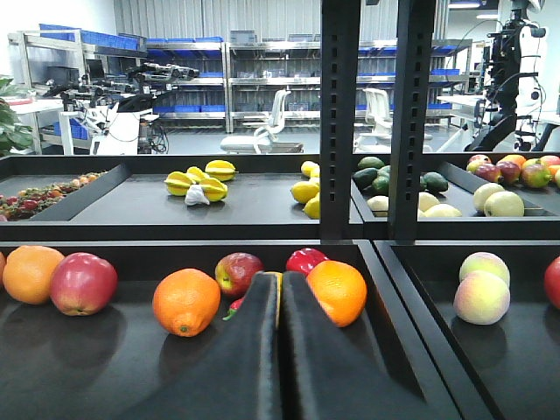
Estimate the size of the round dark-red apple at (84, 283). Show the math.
True span ≈ 9.2 cm
Edge pixels: (84, 252), (84, 314)
Span in the image = 314 − 252 = 62 px
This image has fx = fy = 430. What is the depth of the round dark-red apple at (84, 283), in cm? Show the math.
Distance = focal length × true span ÷ span in the image = 430 × 9.2 ÷ 62 = 63.8 cm
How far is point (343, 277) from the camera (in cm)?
61.6
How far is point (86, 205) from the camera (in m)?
1.19
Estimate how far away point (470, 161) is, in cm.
143.2
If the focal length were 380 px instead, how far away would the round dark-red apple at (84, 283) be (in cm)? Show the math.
Distance = focal length × true span ÷ span in the image = 380 × 9.2 ÷ 62 = 56.4 cm
